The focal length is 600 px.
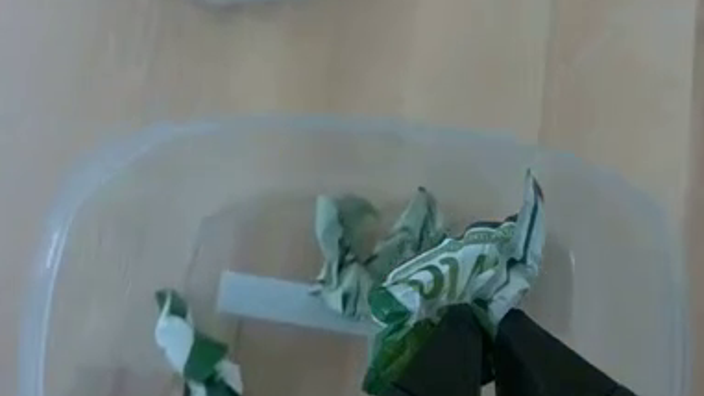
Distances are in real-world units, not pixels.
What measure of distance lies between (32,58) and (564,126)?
0.590 feet

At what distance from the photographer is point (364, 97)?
0.665ft

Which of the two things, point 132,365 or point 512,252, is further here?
point 132,365

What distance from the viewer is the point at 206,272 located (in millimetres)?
196

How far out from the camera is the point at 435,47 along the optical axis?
0.675 ft

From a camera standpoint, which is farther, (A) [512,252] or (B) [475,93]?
(B) [475,93]

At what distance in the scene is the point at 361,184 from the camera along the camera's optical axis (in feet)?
0.645

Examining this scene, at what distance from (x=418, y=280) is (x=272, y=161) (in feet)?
0.314

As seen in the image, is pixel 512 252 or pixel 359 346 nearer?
pixel 512 252

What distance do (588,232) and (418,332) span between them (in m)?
0.099

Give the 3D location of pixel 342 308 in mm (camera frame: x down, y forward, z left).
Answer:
(33, 178, 2)

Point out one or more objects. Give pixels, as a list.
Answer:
- clear container (634, 289)

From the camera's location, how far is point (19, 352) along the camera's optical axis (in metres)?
0.196

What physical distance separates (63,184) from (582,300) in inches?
6.77

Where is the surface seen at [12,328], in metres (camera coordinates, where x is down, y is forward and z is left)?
(0.041, 0.198, 0.105)

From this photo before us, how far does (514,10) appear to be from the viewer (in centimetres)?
20.6

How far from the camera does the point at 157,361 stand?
0.192m

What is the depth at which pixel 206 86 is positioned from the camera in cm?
20.8
